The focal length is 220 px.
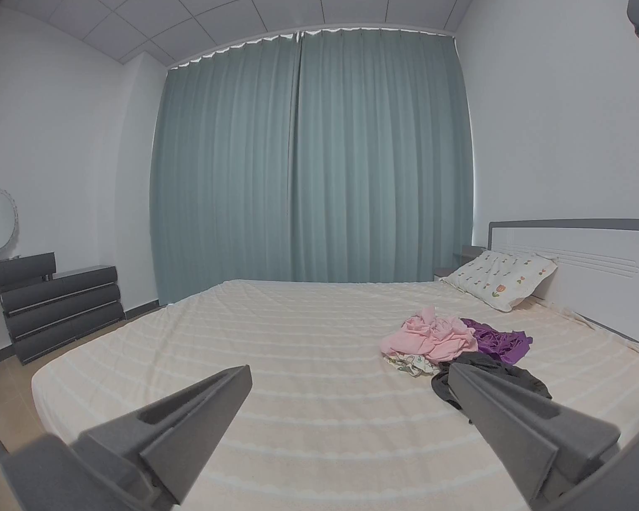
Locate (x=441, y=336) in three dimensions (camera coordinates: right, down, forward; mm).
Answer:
(332, 223, 512)

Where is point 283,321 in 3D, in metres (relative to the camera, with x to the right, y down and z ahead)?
(-0.154, 0.271, 0.880)

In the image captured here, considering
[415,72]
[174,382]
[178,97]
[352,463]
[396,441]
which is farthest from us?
[178,97]

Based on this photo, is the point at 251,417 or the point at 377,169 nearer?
the point at 251,417

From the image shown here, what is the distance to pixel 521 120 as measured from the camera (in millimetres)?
866

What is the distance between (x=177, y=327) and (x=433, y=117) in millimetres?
2338

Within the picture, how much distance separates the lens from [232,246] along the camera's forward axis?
2.045 meters

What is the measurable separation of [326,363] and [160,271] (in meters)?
2.505

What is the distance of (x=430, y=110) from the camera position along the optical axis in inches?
61.82

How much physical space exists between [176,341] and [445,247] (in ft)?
6.509

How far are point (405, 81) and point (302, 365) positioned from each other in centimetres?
231.2

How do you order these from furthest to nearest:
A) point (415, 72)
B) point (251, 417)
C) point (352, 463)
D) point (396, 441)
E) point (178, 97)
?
point (178, 97), point (415, 72), point (251, 417), point (396, 441), point (352, 463)

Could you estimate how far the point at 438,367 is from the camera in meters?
0.471

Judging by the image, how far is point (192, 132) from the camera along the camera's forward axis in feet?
6.459

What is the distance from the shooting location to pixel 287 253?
189.3 centimetres

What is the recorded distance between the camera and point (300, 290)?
135.6cm

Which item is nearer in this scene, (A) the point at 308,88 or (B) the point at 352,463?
(B) the point at 352,463

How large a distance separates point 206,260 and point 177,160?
1.121 meters

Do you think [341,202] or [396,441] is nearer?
[396,441]

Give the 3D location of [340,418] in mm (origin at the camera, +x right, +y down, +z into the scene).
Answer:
(34, 324, 365)

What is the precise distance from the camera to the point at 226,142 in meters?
1.921

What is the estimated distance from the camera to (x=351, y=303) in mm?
1077

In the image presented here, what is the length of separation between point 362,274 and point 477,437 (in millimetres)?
1603
